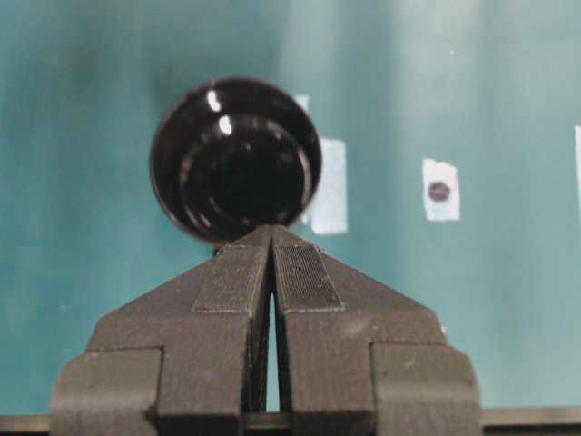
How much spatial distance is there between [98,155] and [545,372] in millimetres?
257

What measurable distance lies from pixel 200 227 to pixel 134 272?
0.159 ft

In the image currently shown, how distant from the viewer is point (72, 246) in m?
0.31

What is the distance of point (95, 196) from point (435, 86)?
0.627 ft

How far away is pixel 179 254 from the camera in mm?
303

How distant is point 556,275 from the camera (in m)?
0.29

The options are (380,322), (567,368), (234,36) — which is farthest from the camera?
(234,36)

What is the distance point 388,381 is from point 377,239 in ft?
0.75

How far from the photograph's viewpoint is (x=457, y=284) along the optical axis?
29.4 centimetres

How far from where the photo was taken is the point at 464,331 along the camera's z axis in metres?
0.29

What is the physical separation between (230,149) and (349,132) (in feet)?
0.21

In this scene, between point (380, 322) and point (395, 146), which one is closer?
point (380, 322)

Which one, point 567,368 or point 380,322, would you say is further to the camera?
point 567,368

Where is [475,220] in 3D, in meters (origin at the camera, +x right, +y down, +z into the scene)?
(0.101, 0.003, 0.298)

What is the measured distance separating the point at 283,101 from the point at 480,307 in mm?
144

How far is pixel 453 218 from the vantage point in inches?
11.76

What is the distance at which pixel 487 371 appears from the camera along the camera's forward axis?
28.7 centimetres

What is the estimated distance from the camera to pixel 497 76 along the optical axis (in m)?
0.31

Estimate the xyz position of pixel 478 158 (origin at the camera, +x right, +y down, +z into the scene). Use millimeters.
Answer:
(104, -29, 303)

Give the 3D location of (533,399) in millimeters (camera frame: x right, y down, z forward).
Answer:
(125, 92, 285)

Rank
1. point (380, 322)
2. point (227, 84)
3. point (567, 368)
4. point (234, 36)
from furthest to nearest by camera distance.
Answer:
point (234, 36) > point (567, 368) > point (227, 84) > point (380, 322)

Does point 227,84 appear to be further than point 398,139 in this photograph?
No

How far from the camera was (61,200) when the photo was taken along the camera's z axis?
310mm
